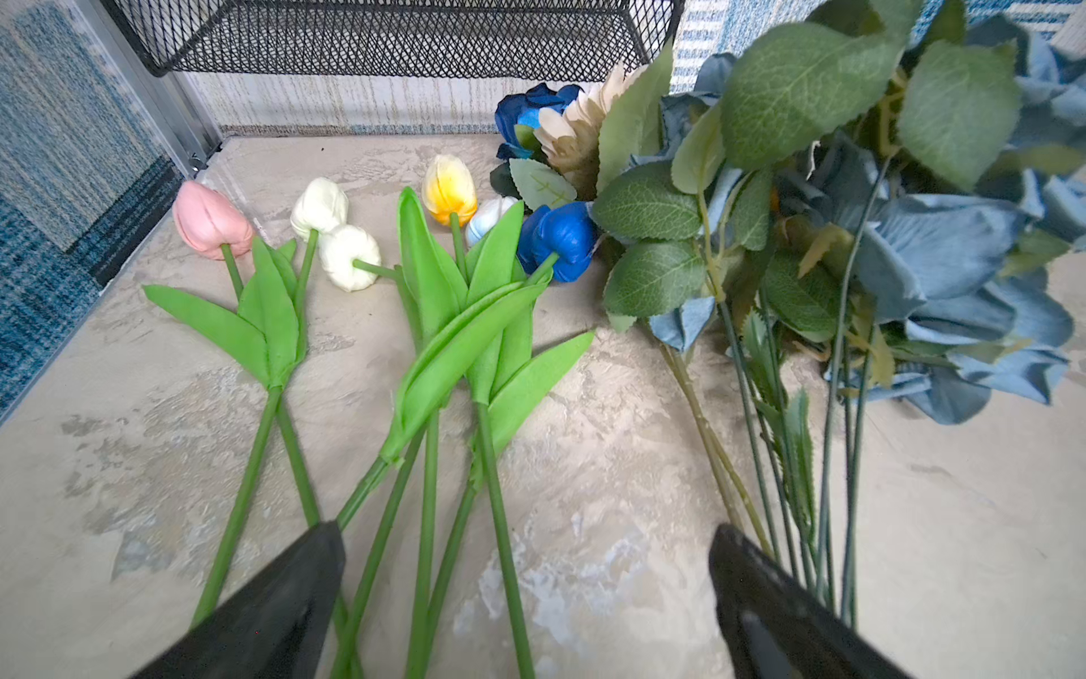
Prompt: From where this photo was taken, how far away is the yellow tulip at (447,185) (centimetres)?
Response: 23.1 centimetres

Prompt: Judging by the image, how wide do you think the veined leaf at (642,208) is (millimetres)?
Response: 31 millimetres

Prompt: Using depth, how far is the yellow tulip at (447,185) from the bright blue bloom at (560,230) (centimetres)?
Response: 8.2 centimetres

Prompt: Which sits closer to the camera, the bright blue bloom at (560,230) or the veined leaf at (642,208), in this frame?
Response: the veined leaf

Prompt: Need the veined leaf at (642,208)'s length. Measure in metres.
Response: 0.043 metres

